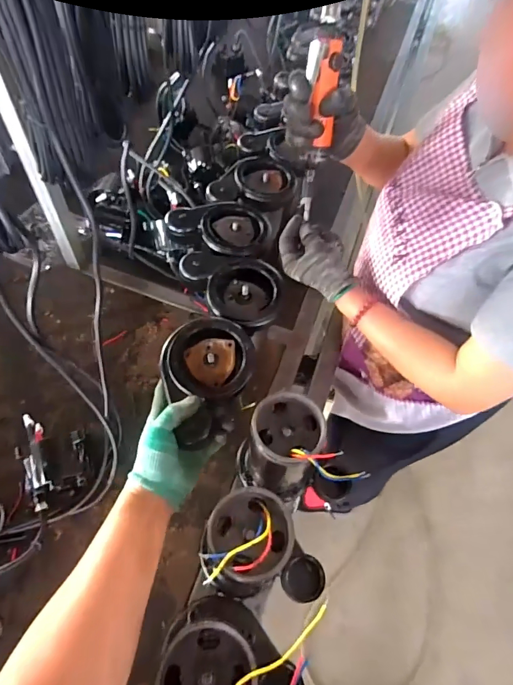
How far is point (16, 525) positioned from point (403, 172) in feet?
2.396

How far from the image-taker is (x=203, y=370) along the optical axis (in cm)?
53.3

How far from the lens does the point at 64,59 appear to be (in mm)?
366

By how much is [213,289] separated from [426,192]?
0.312 meters

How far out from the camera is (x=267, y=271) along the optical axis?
603 millimetres

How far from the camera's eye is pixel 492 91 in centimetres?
38.4

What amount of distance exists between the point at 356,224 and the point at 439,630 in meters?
1.185

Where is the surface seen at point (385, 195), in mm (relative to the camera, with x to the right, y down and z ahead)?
(184, -211, 582)

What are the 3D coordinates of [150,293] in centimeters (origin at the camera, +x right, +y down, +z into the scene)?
(-21.0, -9.7, 80.6)

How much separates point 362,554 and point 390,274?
43.84 inches

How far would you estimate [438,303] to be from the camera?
0.514 m

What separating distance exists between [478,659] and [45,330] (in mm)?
1386

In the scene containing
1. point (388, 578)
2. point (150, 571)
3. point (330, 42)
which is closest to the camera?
point (150, 571)

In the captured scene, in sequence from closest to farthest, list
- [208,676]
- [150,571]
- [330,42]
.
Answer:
[208,676] < [150,571] < [330,42]

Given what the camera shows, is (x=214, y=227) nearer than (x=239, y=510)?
No

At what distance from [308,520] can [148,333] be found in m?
0.954

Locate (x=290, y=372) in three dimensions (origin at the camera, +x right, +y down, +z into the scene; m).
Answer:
(0.061, 0.053, 0.730)

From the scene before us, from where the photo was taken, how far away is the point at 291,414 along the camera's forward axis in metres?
0.517

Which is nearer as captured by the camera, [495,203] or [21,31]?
[21,31]

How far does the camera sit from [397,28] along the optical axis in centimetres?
150.9

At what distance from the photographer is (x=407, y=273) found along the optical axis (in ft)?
1.691

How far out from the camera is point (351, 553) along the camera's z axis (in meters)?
1.322

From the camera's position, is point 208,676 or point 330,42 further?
point 330,42
